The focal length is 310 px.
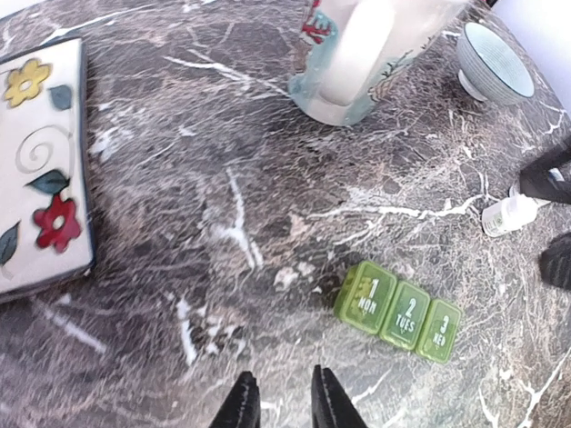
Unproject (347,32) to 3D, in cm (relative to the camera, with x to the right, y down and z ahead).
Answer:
(2.7, -7.7, 11.5)

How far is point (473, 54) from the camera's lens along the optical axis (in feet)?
0.83

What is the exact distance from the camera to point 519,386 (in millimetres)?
205

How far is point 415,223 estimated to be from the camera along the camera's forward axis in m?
0.23

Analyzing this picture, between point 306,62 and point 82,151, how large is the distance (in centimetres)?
16.3

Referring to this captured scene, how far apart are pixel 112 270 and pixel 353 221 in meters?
0.17

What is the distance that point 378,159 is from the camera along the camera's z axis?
0.792 ft

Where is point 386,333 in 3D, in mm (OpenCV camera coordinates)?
(61, 72, 171)

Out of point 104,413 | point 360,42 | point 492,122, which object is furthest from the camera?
point 492,122

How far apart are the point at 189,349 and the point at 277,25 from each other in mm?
290

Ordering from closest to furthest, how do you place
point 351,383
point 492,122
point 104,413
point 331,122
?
point 104,413 → point 351,383 → point 331,122 → point 492,122

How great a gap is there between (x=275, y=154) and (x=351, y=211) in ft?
0.22

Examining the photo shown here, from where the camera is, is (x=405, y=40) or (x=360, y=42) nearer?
(x=360, y=42)

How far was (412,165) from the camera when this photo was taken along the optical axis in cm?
24.8

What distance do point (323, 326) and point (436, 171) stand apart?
0.17m

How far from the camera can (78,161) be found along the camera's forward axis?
17.0cm

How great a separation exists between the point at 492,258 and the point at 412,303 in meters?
0.12

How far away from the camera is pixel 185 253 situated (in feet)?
0.61

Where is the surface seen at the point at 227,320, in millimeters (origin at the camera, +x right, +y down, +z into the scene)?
(-35, 64, 179)

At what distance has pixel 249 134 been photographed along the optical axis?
8.77 inches

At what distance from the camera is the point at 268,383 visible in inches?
6.73

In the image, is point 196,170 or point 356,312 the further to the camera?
point 196,170

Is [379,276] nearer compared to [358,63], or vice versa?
[358,63]
